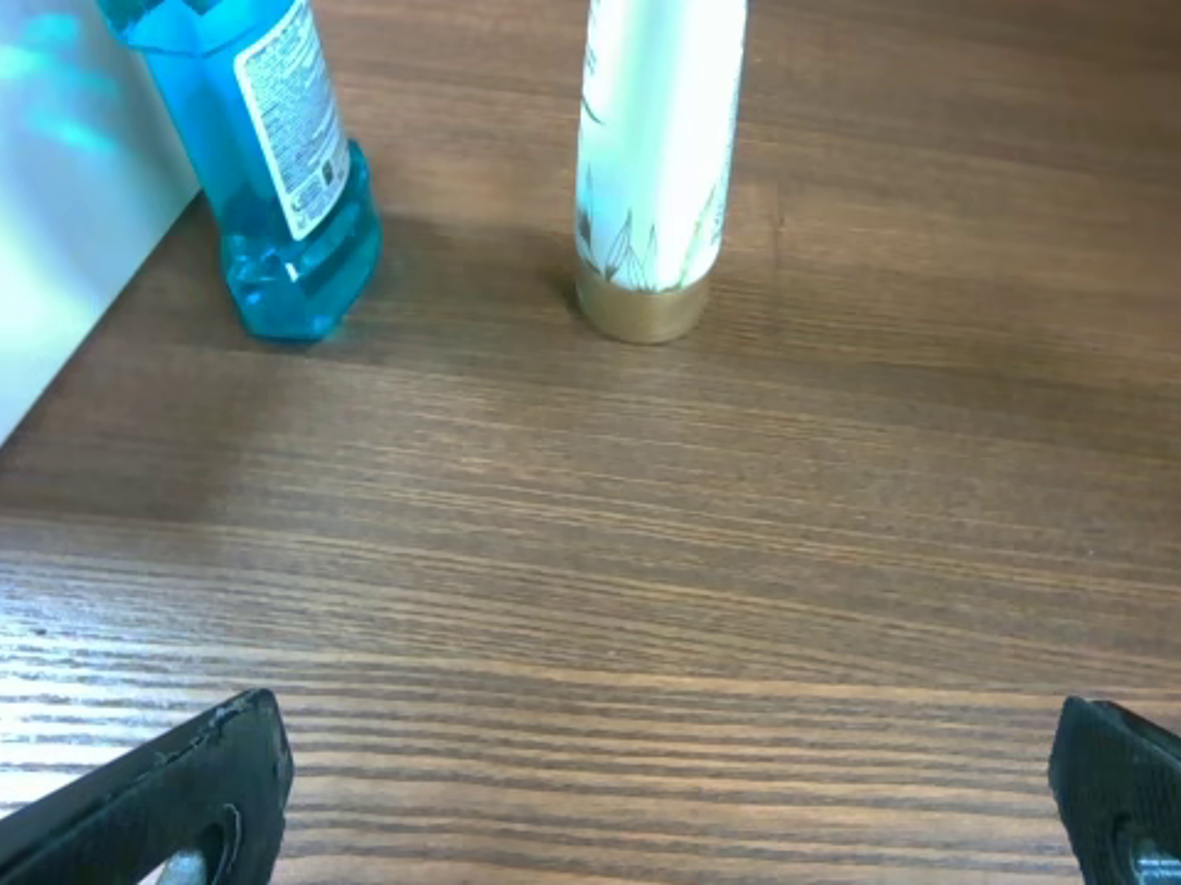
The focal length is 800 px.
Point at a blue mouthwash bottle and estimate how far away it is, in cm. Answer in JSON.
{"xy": [232, 50], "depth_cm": 19.1}
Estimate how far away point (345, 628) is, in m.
0.209
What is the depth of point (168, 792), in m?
0.072
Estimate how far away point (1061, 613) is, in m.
0.237
